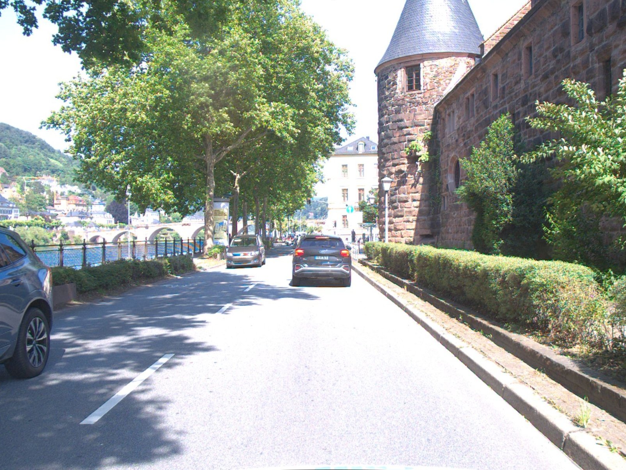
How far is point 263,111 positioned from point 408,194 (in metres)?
10.1

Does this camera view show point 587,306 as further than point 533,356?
No

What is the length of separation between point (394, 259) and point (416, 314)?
28.5 feet

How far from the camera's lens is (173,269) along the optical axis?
85.0 ft

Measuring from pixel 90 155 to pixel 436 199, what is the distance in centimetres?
2353

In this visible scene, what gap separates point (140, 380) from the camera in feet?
21.7

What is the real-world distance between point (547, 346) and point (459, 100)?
92.4 feet

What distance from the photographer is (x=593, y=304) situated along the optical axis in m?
5.93

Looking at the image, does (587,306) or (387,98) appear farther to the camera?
(387,98)

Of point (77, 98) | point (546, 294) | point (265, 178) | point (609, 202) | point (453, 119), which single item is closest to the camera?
point (546, 294)

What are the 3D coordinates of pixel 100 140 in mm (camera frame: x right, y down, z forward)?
(-12816, -5450, 38454)

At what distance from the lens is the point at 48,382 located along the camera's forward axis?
6731 mm

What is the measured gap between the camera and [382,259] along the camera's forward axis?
24966mm

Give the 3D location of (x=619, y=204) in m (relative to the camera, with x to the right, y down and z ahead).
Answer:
(6.15, -0.58, 12.51)

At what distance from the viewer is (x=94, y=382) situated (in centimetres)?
663

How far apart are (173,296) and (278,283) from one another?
426 centimetres

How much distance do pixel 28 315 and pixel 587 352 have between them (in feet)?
19.1

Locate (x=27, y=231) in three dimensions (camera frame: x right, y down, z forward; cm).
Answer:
(-337, -4, 755)

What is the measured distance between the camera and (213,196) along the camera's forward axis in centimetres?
4108

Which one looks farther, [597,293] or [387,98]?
[387,98]

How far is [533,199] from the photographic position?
20958 mm

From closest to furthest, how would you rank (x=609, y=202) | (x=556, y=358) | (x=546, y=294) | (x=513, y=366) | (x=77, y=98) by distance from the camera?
(x=556, y=358)
(x=513, y=366)
(x=546, y=294)
(x=609, y=202)
(x=77, y=98)

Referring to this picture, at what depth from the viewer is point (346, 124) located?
140ft
